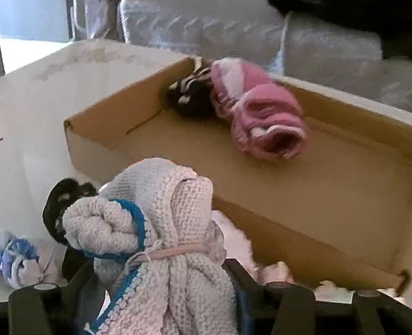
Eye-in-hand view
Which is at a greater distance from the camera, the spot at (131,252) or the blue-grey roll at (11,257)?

The blue-grey roll at (11,257)

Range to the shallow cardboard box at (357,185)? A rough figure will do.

40 cm

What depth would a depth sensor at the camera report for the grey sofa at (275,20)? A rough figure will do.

123 cm

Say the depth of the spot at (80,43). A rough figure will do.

73 cm

